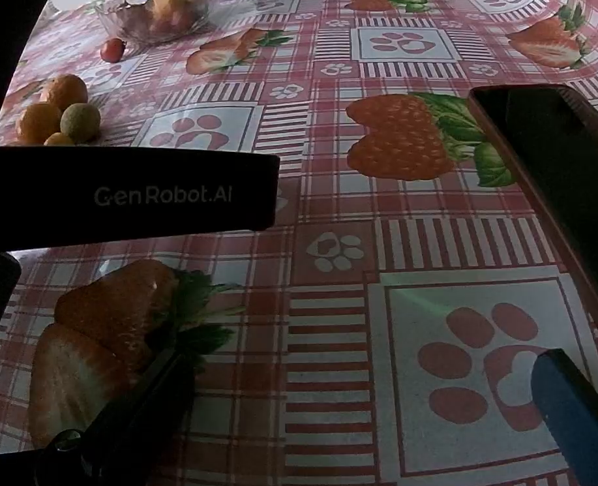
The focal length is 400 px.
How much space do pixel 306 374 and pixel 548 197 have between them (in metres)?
0.115

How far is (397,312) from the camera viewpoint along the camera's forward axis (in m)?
0.124

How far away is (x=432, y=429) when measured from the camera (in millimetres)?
98

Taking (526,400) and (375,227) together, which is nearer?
(526,400)

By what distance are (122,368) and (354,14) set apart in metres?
0.332

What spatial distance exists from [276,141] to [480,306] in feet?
0.406

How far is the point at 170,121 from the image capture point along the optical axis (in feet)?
0.720

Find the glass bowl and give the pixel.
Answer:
[158, 16]

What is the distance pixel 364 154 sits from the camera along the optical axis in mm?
178

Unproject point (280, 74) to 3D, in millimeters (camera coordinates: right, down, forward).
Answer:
(-15, -109, 245)

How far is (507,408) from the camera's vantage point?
9.7 centimetres

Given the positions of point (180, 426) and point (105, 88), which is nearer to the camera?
point (180, 426)

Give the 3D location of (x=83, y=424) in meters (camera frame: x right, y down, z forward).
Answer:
(-0.073, 0.058, 0.108)

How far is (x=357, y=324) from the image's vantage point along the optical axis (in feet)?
0.404

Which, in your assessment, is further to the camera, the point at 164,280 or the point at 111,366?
the point at 164,280

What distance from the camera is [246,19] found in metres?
0.333

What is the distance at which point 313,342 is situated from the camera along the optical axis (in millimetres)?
122

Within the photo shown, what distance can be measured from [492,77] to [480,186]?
114mm
